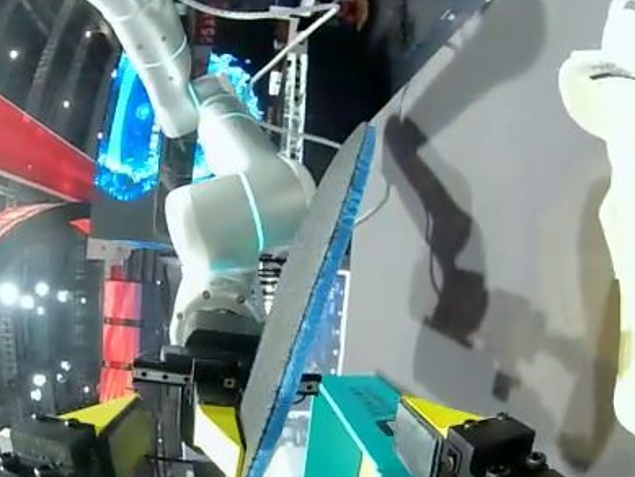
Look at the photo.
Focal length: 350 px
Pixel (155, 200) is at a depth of 227 centimetres.
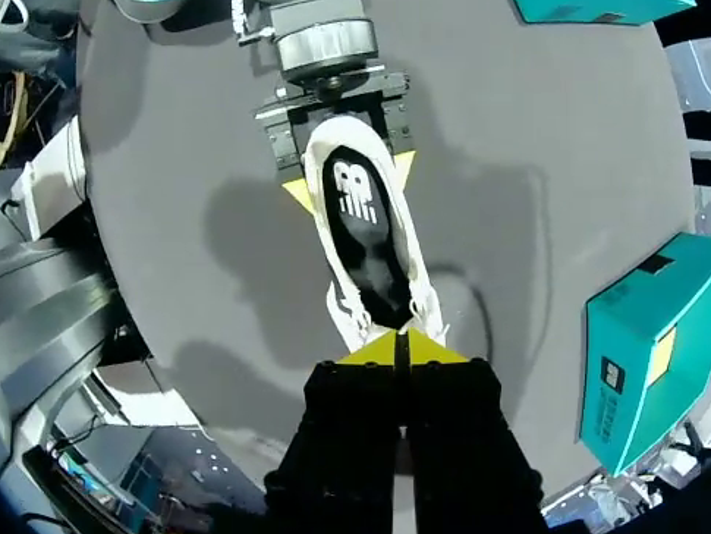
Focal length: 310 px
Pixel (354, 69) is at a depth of 20 centimetres.
